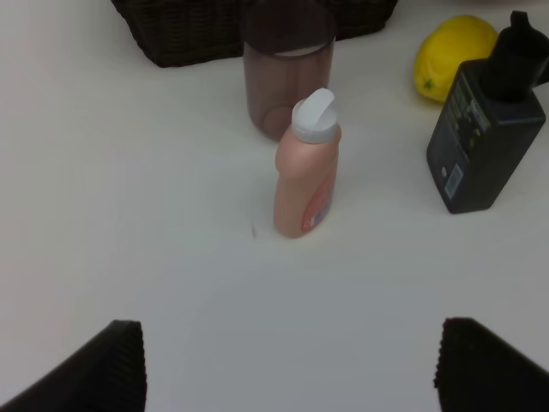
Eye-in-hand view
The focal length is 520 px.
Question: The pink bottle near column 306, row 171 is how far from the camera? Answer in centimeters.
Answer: 30.0 centimeters or so.

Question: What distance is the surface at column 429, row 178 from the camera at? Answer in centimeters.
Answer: 38.3 centimeters or so.

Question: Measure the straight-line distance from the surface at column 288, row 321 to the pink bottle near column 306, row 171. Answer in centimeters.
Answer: Best guess: 9.4 centimeters.

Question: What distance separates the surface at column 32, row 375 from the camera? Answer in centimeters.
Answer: 29.9 centimeters.

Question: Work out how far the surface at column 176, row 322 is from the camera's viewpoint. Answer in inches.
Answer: About 12.5 inches.

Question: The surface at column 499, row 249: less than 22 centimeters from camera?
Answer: no

